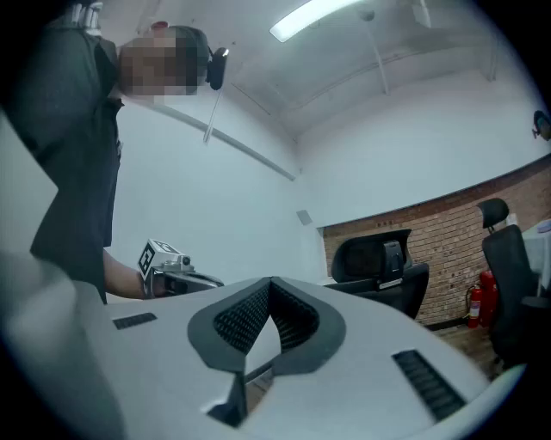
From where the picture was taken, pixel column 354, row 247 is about 403 mm away.
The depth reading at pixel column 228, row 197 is 1039 mm.
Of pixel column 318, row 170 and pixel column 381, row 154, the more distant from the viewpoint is pixel column 318, row 170.
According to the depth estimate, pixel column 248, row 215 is 1149 mm from the camera.
